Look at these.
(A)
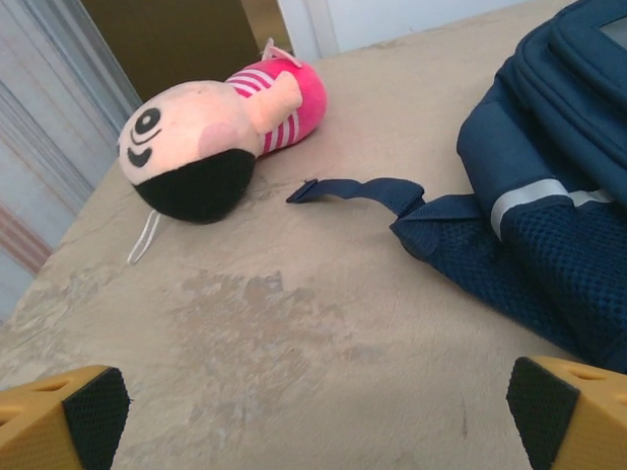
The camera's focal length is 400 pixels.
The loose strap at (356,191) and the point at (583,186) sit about 0.119 m from each other.
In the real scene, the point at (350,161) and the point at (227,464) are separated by 0.223 m, point to point.
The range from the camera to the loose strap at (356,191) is 0.247 m.
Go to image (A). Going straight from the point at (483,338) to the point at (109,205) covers 0.348 m.
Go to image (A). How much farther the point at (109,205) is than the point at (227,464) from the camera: 0.202 m.
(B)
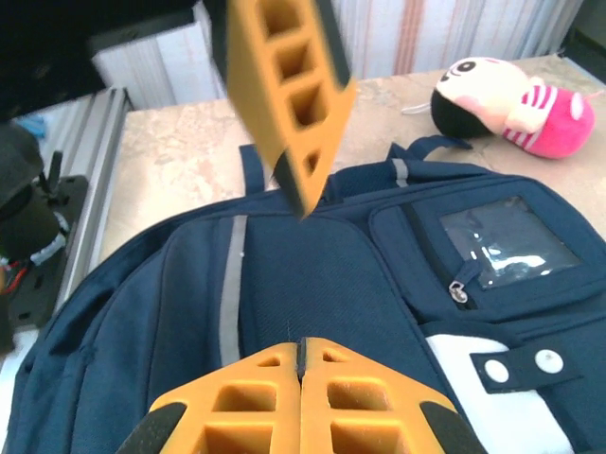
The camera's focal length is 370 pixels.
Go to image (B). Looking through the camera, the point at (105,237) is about 0.402 m away.
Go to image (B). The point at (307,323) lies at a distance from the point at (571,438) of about 0.164 m.
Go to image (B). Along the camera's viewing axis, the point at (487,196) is 0.351 m out.
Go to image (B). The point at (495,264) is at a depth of 0.300 m.
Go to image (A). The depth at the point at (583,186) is 0.181 m.
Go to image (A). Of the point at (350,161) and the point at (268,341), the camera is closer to the point at (268,341).
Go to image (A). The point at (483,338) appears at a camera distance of 0.185 m.
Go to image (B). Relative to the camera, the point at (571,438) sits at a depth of 0.208 m.
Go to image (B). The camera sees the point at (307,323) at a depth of 0.258 m.
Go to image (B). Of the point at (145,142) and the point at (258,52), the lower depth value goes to the point at (258,52).
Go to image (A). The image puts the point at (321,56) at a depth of 0.567 m.
